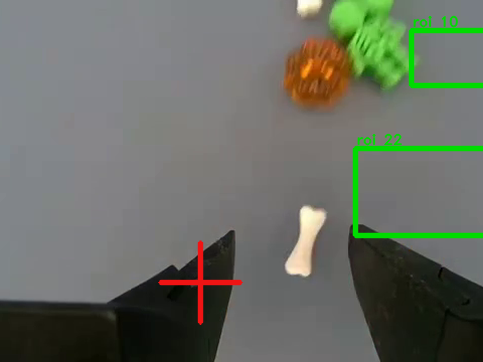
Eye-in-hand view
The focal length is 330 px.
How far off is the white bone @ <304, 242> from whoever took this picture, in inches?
It's 4.7 inches away.

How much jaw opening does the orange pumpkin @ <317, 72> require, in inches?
Maybe 0.9 inches.

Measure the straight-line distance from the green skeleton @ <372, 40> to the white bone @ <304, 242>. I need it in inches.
About 3.0 inches.

